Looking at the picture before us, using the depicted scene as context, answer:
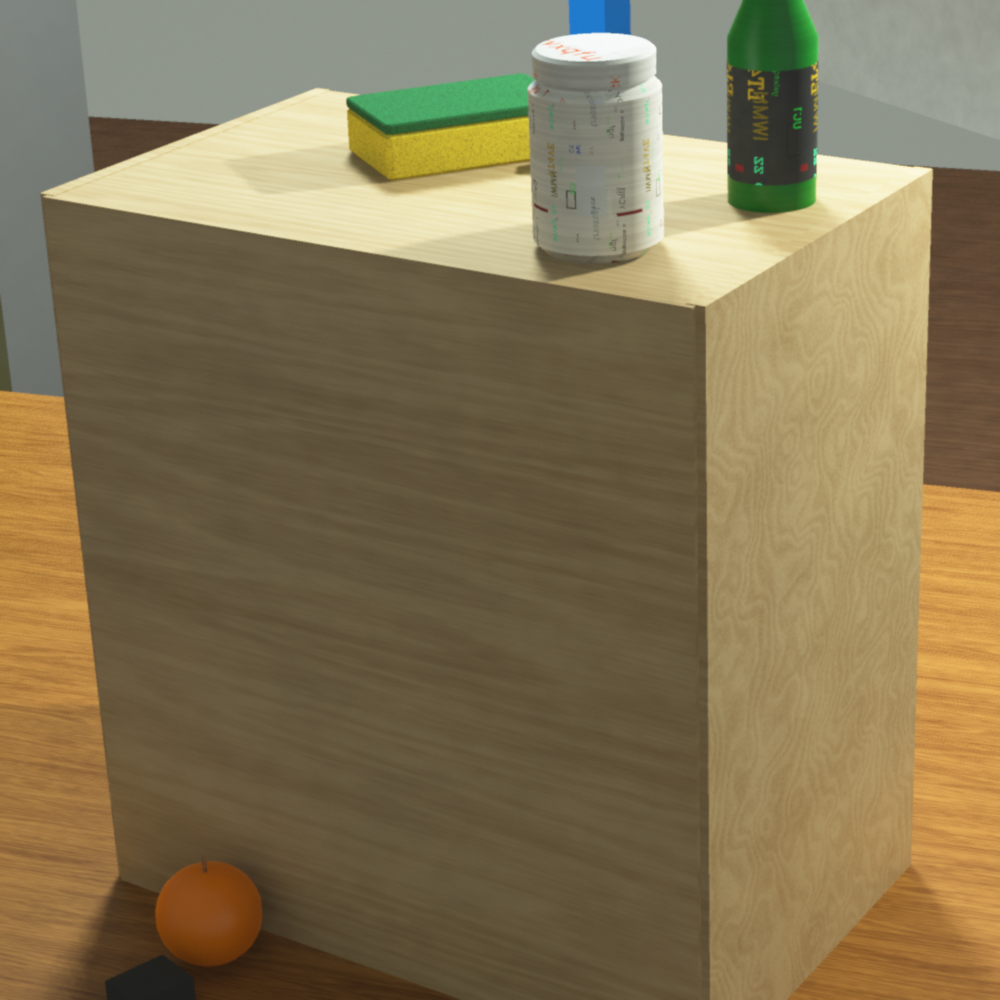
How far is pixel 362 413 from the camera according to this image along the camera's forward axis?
52.43 inches

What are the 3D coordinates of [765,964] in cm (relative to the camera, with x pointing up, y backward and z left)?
(-25.8, -140.2, -14.8)

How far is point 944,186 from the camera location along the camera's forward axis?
18.885ft

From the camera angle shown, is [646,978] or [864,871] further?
[864,871]

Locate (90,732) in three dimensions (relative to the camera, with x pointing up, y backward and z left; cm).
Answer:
(-16.3, -176.3, 28.6)

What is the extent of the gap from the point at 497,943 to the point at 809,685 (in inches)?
9.02

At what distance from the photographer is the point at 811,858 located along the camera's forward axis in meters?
1.43

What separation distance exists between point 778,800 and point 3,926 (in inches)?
19.44

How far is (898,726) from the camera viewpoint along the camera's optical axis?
4.929ft

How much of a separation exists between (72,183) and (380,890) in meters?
0.44

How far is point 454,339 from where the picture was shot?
1279mm

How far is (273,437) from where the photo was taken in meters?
1.37

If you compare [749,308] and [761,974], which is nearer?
[749,308]

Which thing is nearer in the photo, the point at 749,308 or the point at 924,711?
the point at 749,308

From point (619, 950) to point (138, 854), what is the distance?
13.83 inches

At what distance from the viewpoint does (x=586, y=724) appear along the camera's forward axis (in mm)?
1322

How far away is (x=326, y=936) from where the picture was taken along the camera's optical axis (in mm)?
1495
